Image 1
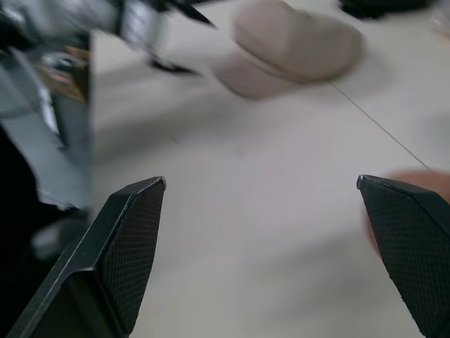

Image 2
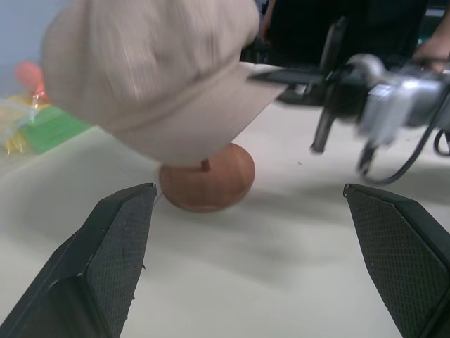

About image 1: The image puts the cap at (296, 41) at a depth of 16.1 inches.
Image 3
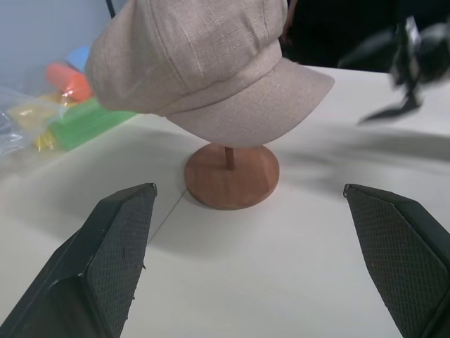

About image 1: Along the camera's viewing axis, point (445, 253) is 2.4 inches out.
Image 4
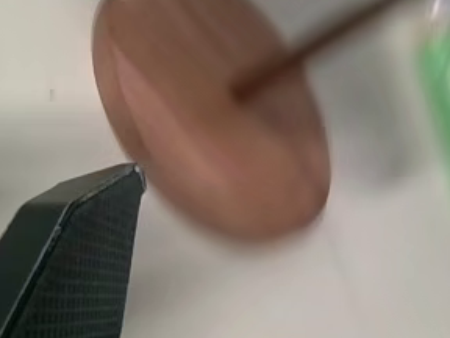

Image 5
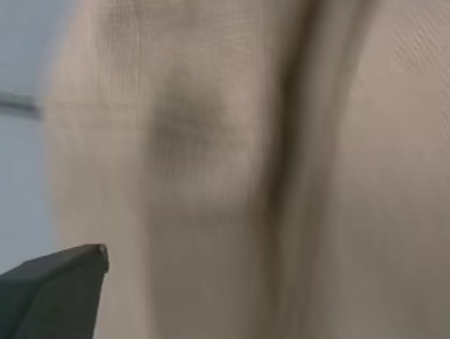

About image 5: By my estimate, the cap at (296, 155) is 5.8 inches from the camera.
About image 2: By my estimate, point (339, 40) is 9.5 inches from the camera.
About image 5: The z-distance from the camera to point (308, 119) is 5.8 inches.
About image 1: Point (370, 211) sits 3.8 inches from the camera.
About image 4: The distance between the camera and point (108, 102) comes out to 9.2 inches.
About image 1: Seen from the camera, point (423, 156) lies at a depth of 12.2 inches.
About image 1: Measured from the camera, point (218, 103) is 16.7 inches away.
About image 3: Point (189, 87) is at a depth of 8.3 inches.
